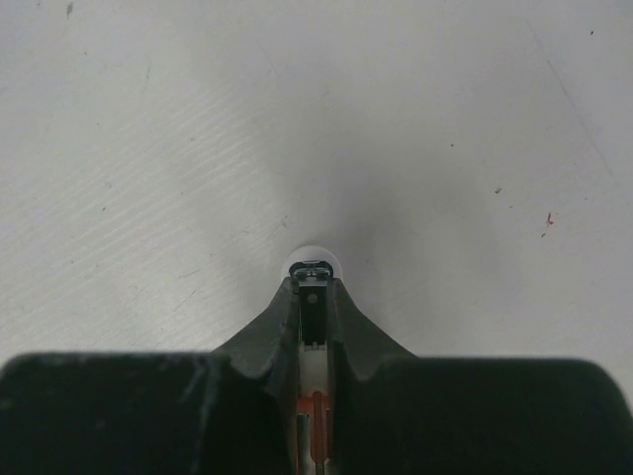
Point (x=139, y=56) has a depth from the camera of 6.7 in.
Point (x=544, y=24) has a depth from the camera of 6.7 in.
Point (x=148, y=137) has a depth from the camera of 6.8 in.
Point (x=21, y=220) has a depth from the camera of 6.8 in.
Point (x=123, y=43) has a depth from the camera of 6.7 in.
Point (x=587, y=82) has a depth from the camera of 6.8 in.
